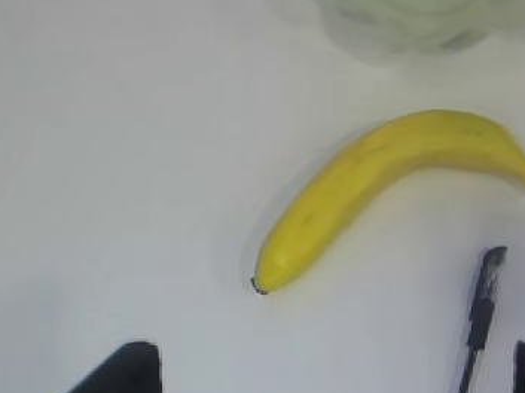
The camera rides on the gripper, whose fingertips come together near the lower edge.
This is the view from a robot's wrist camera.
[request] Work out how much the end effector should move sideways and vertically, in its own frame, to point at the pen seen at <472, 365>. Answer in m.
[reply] right 0.08 m and down 0.18 m
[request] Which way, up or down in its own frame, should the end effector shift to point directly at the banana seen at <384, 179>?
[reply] down
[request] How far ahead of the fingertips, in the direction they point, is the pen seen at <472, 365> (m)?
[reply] 0.27 m
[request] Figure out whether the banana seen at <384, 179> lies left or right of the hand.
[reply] right
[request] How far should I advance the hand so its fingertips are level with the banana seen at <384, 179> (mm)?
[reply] 334 mm
